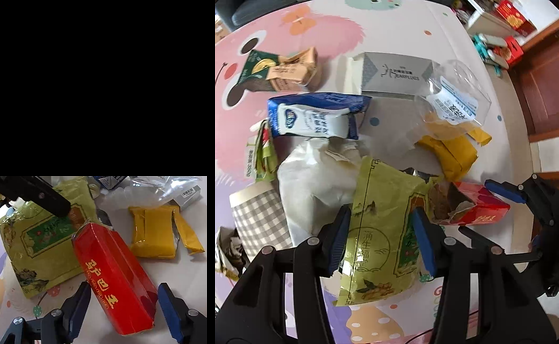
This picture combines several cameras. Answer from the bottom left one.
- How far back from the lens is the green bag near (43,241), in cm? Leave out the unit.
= 13.2
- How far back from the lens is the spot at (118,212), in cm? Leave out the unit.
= 17.7
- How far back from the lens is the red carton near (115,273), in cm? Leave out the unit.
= 9.5
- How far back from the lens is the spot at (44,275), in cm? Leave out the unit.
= 14.5
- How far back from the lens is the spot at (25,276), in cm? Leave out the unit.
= 14.2
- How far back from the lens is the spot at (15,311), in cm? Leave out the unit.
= 15.7
